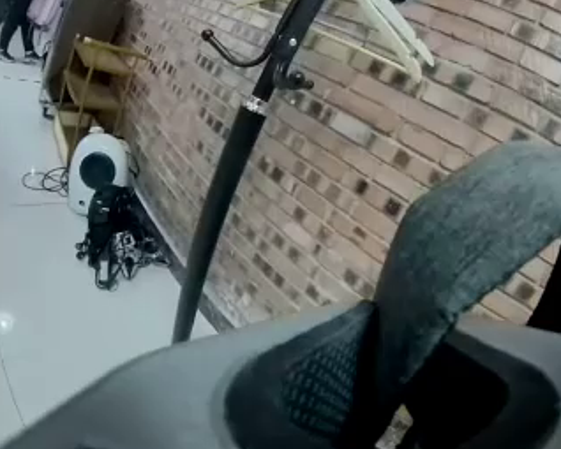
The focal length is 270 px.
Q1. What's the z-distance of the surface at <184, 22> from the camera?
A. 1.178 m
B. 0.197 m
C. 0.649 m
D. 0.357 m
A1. A.

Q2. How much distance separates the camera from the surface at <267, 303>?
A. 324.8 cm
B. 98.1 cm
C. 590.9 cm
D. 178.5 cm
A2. B.

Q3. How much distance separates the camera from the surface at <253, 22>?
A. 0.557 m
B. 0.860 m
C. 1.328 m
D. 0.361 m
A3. B.

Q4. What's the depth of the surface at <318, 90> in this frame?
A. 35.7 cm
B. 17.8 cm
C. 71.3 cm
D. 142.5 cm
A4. C.

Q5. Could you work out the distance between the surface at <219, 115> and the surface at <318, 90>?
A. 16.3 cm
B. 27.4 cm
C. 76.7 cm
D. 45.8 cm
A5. D.

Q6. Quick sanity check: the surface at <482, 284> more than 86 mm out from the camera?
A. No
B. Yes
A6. A.

